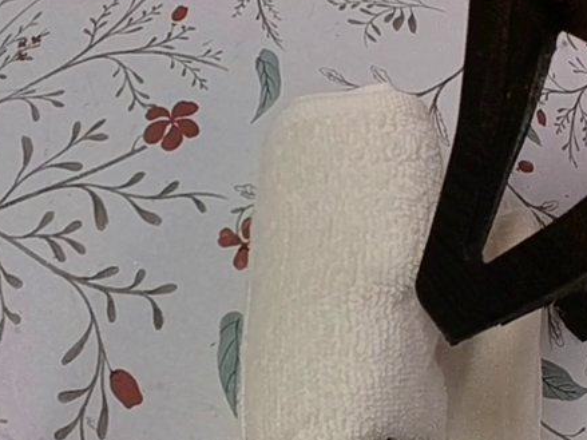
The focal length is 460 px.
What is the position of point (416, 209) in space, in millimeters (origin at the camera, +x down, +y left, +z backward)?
(-2, -27, -96)

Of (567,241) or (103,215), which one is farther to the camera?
(103,215)

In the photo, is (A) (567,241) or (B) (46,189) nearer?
(A) (567,241)

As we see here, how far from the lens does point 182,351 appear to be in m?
0.119

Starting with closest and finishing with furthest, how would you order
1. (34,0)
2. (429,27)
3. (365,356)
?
(365,356)
(34,0)
(429,27)

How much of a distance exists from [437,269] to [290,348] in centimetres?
3.2

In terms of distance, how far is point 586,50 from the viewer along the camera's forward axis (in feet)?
0.672

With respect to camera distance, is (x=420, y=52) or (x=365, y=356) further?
(x=420, y=52)

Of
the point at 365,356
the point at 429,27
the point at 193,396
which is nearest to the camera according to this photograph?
the point at 365,356

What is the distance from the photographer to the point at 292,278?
0.092 m

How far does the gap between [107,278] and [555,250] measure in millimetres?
112

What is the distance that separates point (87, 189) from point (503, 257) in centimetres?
11.5

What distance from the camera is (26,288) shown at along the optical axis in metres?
0.116

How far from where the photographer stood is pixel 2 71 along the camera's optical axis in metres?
0.137

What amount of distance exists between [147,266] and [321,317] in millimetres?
61

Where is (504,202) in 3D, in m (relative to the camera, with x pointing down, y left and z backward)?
(-0.007, -0.078, -0.156)

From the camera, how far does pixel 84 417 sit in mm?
108

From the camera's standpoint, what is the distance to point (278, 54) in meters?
0.160

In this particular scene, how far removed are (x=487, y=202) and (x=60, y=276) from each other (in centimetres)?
11.2

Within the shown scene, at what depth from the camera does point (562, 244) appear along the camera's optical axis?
2.42 inches

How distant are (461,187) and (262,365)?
52mm

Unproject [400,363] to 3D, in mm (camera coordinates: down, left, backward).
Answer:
(29, -21, -87)

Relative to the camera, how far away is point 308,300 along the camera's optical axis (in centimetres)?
8.9
